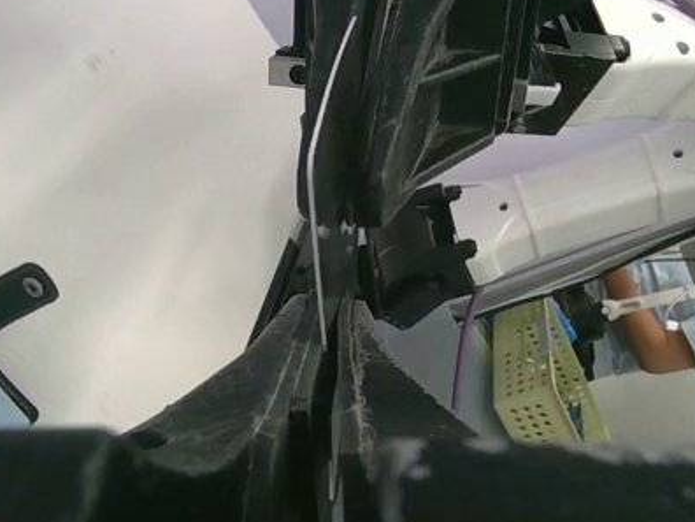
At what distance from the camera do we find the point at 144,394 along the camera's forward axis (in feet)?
1.271

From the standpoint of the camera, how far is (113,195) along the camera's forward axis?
1.375ft

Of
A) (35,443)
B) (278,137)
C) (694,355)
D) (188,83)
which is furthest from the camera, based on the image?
(694,355)

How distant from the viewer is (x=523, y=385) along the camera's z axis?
85.2 centimetres

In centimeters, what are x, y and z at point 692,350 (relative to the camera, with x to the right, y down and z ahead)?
(73.9, 19.1, 146.7)

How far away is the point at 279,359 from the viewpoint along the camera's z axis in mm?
103

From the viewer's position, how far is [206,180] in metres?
0.513

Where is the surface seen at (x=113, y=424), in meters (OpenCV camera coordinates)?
(-0.122, 0.085, 0.361)

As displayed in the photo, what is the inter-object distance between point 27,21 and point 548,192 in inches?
13.88

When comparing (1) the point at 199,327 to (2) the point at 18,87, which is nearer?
(2) the point at 18,87

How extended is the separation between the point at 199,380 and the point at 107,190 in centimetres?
12.9

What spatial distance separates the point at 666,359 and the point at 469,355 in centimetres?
83.6

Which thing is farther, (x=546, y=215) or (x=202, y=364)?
(x=546, y=215)

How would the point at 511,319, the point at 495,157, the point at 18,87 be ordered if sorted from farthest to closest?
1. the point at 511,319
2. the point at 495,157
3. the point at 18,87

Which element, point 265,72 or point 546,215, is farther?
point 265,72

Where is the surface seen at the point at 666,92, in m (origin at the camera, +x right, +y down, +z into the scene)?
(0.160, -0.085, 0.338)

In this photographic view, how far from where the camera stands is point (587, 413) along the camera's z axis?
103.6cm

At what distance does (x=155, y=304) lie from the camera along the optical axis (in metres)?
0.419

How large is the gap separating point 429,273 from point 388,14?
1.159 ft

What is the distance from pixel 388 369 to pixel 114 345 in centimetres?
31.4

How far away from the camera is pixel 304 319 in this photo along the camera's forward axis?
12.3cm

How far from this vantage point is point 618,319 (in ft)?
4.979
